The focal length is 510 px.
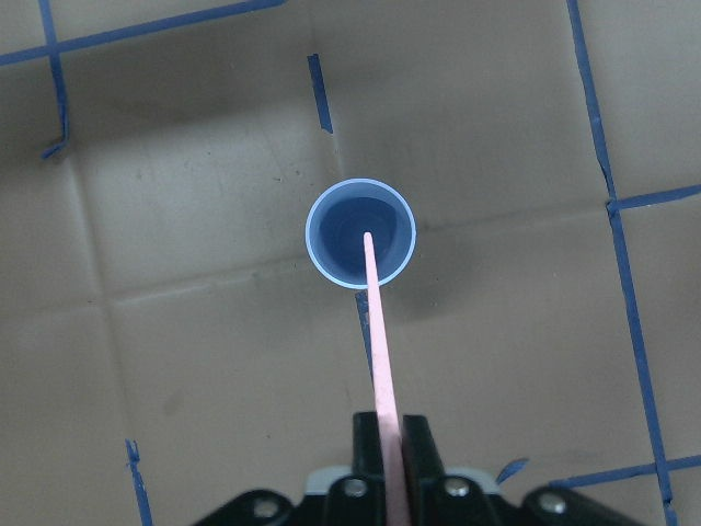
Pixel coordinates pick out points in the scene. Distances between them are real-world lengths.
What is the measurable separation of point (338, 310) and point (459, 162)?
175 mm

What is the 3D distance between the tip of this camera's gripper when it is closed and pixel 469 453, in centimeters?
34.1

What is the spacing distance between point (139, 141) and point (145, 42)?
0.094m

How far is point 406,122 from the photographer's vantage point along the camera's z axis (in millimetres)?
465

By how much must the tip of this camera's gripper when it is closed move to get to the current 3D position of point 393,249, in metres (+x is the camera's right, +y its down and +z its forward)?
(0.021, -0.069, 0.272)

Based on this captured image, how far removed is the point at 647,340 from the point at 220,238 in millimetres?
402

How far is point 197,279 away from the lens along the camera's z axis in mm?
473

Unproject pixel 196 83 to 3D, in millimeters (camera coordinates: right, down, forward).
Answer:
(-149, -164, 472)

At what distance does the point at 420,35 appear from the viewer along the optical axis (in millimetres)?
464

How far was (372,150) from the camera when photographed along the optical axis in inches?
18.35

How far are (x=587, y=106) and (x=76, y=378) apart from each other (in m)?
0.538

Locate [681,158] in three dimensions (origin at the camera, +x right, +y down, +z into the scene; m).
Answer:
(0.294, -0.092, 0.456)

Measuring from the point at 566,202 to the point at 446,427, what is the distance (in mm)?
234

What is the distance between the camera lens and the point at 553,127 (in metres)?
0.460

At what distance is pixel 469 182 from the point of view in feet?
1.520

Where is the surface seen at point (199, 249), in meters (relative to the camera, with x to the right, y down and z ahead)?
(-0.146, -0.010, 0.473)

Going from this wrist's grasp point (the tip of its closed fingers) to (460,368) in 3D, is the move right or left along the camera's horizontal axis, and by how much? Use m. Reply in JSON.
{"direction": "right", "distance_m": 0.085}

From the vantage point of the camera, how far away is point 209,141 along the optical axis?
0.472m

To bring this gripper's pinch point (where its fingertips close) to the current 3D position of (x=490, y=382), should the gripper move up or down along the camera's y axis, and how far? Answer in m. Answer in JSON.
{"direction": "down", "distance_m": 0.053}

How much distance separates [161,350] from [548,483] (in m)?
0.379

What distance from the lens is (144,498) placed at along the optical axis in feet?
1.565

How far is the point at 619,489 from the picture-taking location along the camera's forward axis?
461 mm
